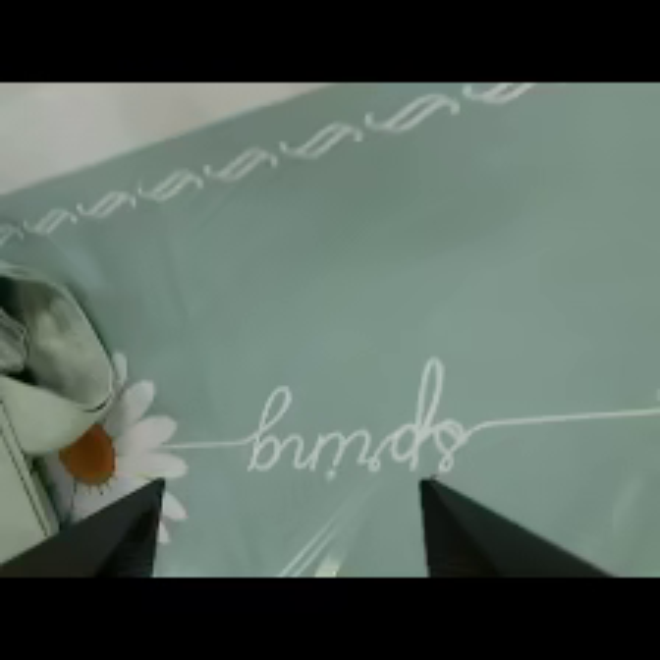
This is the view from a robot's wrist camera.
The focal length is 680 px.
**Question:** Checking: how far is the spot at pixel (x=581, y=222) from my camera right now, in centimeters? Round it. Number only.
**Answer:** 23

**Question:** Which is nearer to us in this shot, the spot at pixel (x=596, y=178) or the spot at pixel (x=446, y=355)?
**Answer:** spot at pixel (x=596, y=178)

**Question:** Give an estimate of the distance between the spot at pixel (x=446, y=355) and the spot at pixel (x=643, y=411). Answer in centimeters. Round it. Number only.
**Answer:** 7

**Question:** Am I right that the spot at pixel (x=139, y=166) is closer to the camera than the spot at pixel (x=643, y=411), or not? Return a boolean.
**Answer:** False

